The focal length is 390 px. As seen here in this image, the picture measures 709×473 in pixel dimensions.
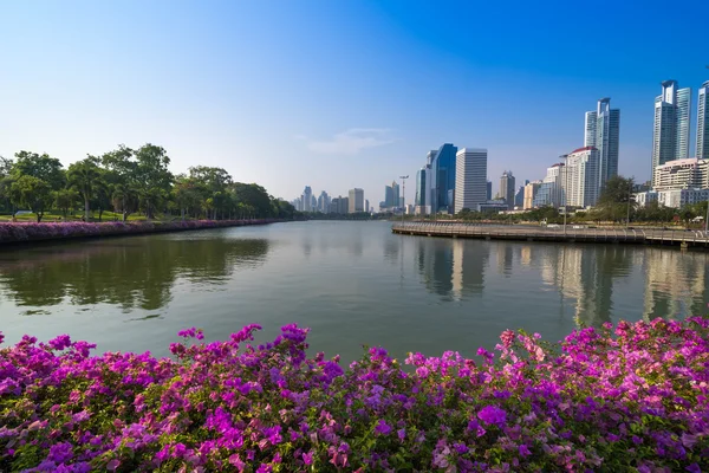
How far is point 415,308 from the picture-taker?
13.3m

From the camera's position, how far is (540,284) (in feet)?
61.8

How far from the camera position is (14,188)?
47.8 metres

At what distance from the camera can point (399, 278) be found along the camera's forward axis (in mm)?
20172

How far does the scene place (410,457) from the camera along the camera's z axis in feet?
9.62

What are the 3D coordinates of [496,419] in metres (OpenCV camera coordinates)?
(1.13, 1.44, 3.05)

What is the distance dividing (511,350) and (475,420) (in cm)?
252

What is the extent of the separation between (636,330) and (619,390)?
2770mm

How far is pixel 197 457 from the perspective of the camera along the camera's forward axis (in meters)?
2.80

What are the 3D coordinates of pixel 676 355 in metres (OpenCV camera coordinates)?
(3.85, 1.42, 4.62)

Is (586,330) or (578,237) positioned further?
(578,237)

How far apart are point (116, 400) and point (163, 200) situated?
8284cm

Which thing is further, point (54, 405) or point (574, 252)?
point (574, 252)

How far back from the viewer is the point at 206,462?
2.87 meters

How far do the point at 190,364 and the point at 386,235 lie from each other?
65.7m

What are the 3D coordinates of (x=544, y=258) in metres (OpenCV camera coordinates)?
(15.54, 1.79, 31.61)

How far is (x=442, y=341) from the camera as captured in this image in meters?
9.61

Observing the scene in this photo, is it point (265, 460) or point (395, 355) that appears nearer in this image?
point (265, 460)

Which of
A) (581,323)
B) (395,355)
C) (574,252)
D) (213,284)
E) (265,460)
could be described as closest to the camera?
(265,460)

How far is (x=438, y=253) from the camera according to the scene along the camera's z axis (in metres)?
35.3

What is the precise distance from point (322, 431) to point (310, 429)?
4.9 inches

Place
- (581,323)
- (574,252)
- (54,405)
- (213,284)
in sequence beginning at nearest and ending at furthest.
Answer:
(54,405) < (581,323) < (213,284) < (574,252)

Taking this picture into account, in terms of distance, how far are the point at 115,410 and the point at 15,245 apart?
40345mm
